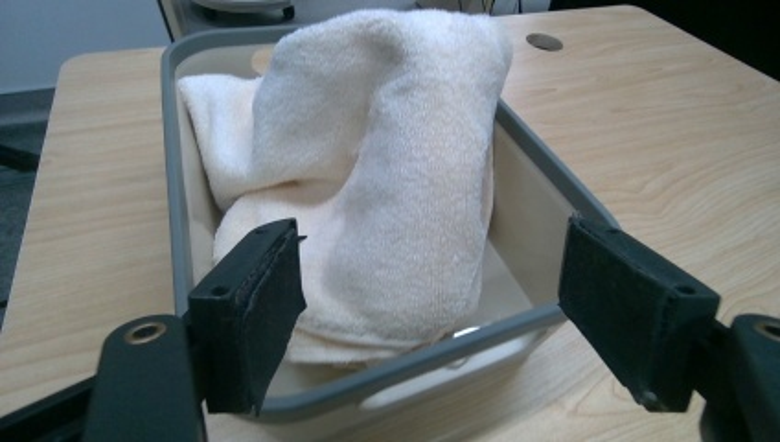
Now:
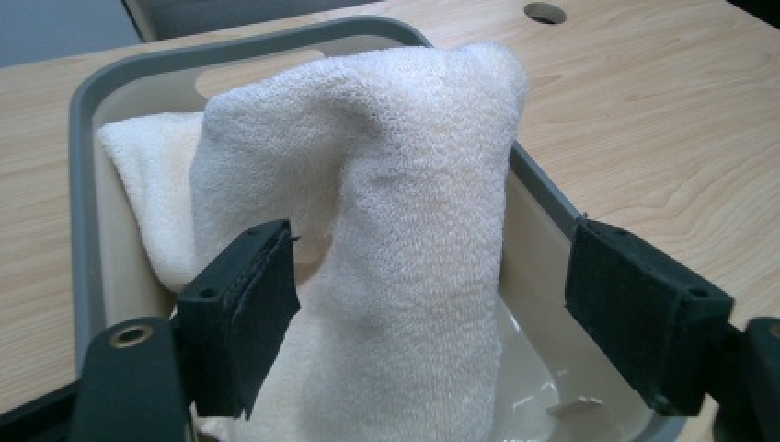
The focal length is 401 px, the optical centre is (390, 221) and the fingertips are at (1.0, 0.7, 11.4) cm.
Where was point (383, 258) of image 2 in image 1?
[399, 144]
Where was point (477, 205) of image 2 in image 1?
[469, 110]
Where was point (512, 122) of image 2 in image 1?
[499, 68]
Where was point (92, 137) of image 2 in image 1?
[175, 85]
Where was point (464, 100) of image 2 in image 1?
[463, 41]
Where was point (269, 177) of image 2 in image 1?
[318, 94]
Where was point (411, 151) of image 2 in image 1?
[423, 67]
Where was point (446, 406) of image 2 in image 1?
[438, 259]
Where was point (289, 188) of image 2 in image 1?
[331, 105]
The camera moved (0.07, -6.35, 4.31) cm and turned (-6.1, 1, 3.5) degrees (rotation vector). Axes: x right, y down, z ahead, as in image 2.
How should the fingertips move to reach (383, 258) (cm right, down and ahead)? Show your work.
In image 1: (399, 144)
Lens distortion: small
With the camera's turn undone = (399, 144) rotated by (6.1, -1, -3.5) degrees = (386, 98)
Parallax in y = 98 - 258 = -160 px
Pixels from centre = 98 - 221 = -123 px
Depth = (focal length * move down - pixels from centre * move ahead) / parallax = (401 * (-6.35) - (-123) * 4.31) / (-160) = (-2546.35 - (-530.13)) / (-160) = -2016.22 / (-160) = 12.6 cm
Right of the camera = (x - centre x) * depth / focal length = (383 - 390) * 12.6 / 401 = -0.2 cm
Down from the camera = (y - centre y) * depth / focal length = (258 - 221) * 12.6 / 401 = 1.2 cm
From the fingertips = (right, down, depth) - fingertips = (-0.2, 1.2, 12.6) - (1.0, 0.7, 11.4) = (-1.2, 0.5, 1.2) cm
Would closing now pinch that exact spot? maybe
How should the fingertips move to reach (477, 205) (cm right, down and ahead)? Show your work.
In image 1: (469, 110)
Lens distortion: small
With the camera's turn undone = (469, 110) rotated by (6.1, -1, -3.5) degrees = (456, 58)
Parallax in y = 58 - 205 = -147 px
Pixels from centre = 58 - 221 = -163 px
Depth = (focal length * move down - pixels from centre * move ahead) / parallax = (401 * (-6.35) - (-163) * 4.31) / (-147) = (-2546.35 - (-702.53)) / (-147) = -1843.82 / (-147) = 12.5 cm
Right of the camera = (x - centre x) * depth / focal length = (477 - 390) * 12.5 / 401 = 2.7 cm
Down from the camera = (y - centre y) * depth / focal length = (205 - 221) * 12.5 / 401 = -0.5 cm
From the fingertips = (right, down, depth) - fingertips = (2.7, -0.5, 12.5) - (1.0, 0.7, 11.4) = (1.7, -1.2, 1.1) cm
Would closing now pinch that exact spot? no
